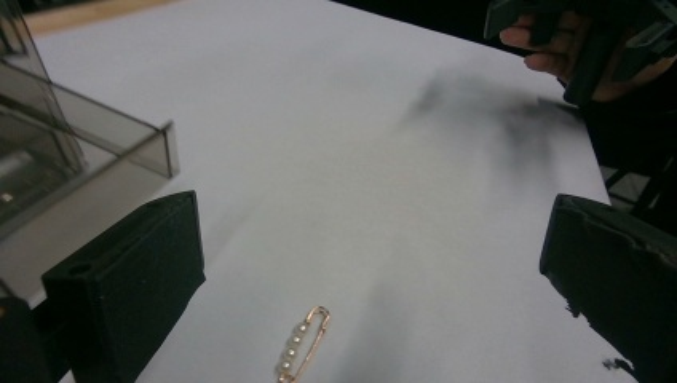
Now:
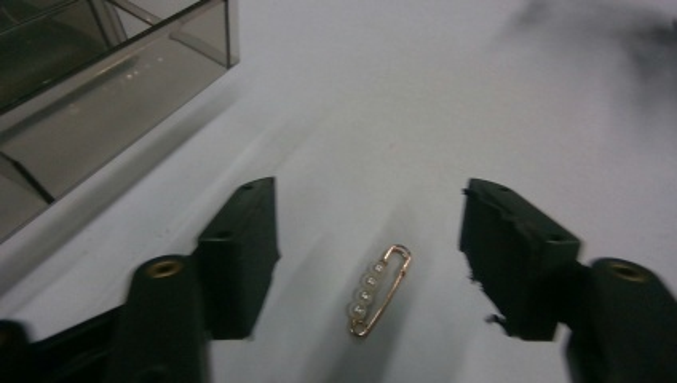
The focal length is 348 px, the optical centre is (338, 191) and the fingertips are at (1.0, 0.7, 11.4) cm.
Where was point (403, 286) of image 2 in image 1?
[325, 341]
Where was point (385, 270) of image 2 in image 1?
[308, 329]
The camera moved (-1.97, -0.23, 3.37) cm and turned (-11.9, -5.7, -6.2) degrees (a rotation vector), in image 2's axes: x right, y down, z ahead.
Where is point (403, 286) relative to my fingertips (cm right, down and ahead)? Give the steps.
Same point in image 1: (325, 341)
Lens distortion: small
With the camera's turn undone = (325, 341) rotated by (11.9, 5.7, 6.2) degrees = (348, 261)
Disparity in x = 348 - 403 = -55 px
Pixels from centre = 348 - 338 = 10 px
Depth = (focal length * move right - pixels from centre * move ahead) / disparity = (348 * (-1.97) - 10 * 3.37) / (-55) = (-685.56 - 33.7) / (-55) = -719.26 / (-55) = 13.1 cm
Right of the camera = (x - centre x) * depth / focal length = (403 - 338) * 13.1 / 348 = 2.4 cm
Down from the camera = (y - centre y) * depth / focal length = (286 - 191) * 13.1 / 348 = 3.6 cm
Offset = (right, down, depth) - fingertips = (2.4, 3.6, 13.1) - (1.0, 0.7, 11.4) = (1.4, 2.9, 1.7) cm
Is that point where the fingertips would close? no
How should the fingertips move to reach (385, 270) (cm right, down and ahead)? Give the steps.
Same point in image 1: (308, 329)
Lens distortion: small
With the camera's turn undone = (308, 329) rotated by (11.9, 5.7, 6.2) degrees = (333, 248)
Disparity in x = 333 - 385 = -52 px
Pixels from centre = 333 - 338 = -5 px
Depth = (focal length * move right - pixels from centre * move ahead) / disparity = (348 * (-1.97) - (-5) * 3.37) / (-52) = (-685.56 - (-16.85)) / (-52) = -668.71 / (-52) = 12.9 cm
Right of the camera = (x - centre x) * depth / focal length = (385 - 338) * 12.9 / 348 = 1.7 cm
Down from the camera = (y - centre y) * depth / focal length = (270 - 191) * 12.9 / 348 = 2.9 cm
Offset = (right, down, depth) - fingertips = (1.7, 2.9, 12.9) - (1.0, 0.7, 11.4) = (0.7, 2.2, 1.5) cm
Is that point where the fingertips would close? no
